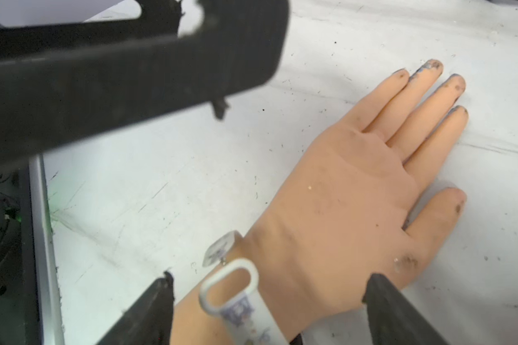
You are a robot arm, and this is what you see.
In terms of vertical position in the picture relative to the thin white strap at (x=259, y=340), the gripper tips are further up.
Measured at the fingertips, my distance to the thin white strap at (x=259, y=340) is 0.016 m.
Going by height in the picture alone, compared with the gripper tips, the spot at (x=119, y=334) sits lower.
